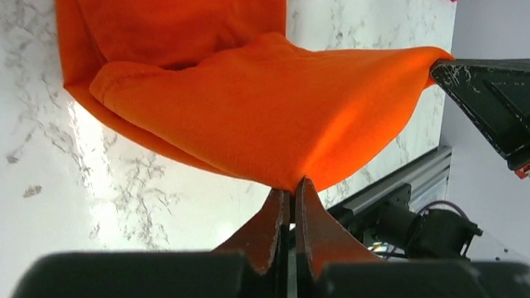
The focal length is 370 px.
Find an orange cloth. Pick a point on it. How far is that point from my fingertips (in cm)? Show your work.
Where the fingertips would meet: at (293, 184), depth ≈ 14.9 cm
Orange cloth: at (177, 56), depth ≈ 27.4 cm
Forward = object depth - fingertip depth = 27.4 - 14.9 = 12.5 cm
Right of the fingertips ≈ -8.9 cm
Down from the fingertips ≈ -8.1 cm
Total distance = sqrt(forward^2 + right^2 + down^2) = sqrt(12.5^2 + (-8.9)^2 + (-8.1)^2) = 17.4 cm
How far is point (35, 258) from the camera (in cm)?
24.8
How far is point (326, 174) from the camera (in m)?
0.155
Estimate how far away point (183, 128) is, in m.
0.173
